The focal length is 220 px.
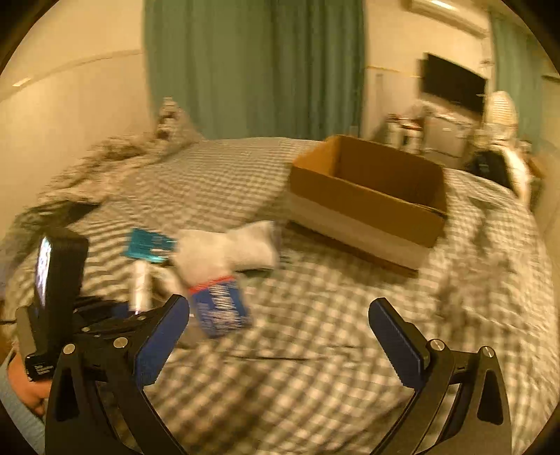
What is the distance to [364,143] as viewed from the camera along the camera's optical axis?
0.350 metres

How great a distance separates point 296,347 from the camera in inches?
7.40

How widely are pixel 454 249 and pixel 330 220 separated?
24.2cm

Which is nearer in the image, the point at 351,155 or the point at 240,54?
the point at 351,155

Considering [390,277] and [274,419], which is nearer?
[274,419]

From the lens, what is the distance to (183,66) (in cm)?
81.8

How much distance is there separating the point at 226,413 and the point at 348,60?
2390mm

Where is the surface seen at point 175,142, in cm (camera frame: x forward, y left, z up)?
(65.7, 37.3, 33.0)

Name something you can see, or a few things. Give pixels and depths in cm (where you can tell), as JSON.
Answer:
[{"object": "television", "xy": [455, 84]}, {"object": "open cardboard box", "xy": [368, 196], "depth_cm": 22.1}, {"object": "crumpled patterned duvet", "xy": [105, 165], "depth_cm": 55.0}, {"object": "bottle", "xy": [140, 287], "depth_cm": 19.8}]

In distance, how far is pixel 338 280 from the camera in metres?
0.261

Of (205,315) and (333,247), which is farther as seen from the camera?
(333,247)

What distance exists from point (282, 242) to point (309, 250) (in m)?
0.045

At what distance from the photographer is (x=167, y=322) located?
0.080 meters

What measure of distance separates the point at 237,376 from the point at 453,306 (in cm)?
27.2

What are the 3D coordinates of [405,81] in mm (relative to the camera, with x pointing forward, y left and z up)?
(1371, -1164, 1429)

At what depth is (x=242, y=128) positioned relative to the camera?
1523 millimetres

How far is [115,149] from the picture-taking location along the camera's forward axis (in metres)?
0.547

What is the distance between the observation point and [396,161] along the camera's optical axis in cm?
33.3
